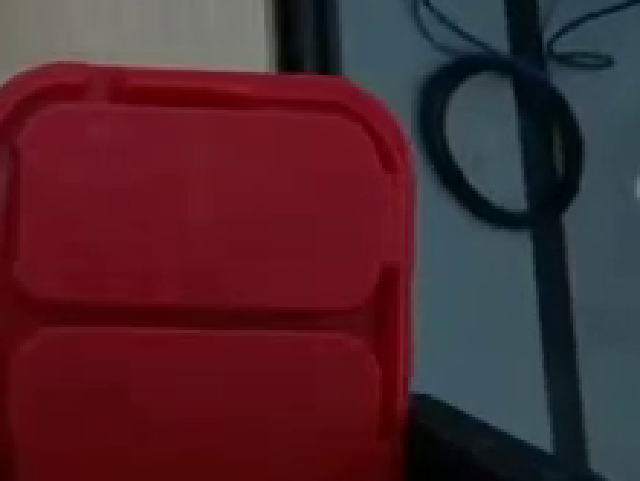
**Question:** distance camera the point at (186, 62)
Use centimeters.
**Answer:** 21.8

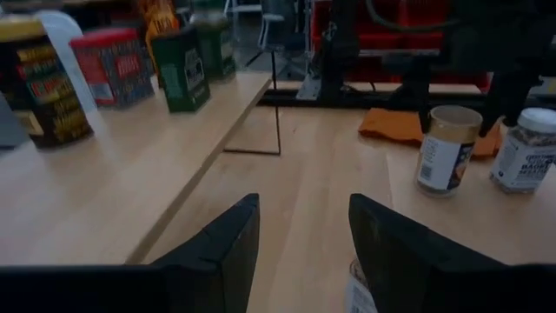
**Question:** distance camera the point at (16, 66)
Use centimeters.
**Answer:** 22.2

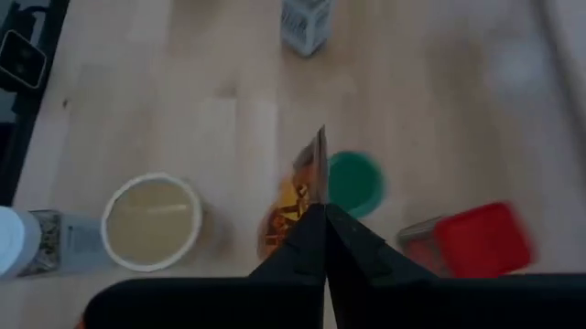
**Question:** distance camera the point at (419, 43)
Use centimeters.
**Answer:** 36.1

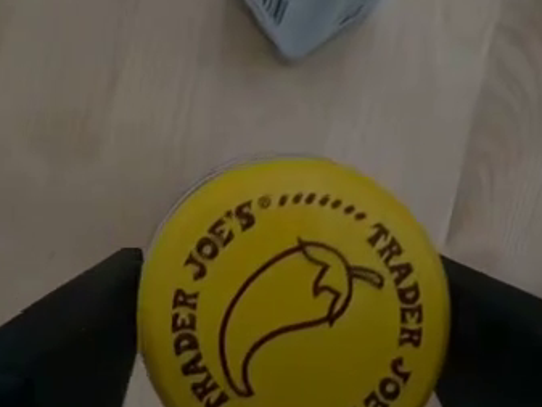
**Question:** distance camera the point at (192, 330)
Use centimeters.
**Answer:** 7.7

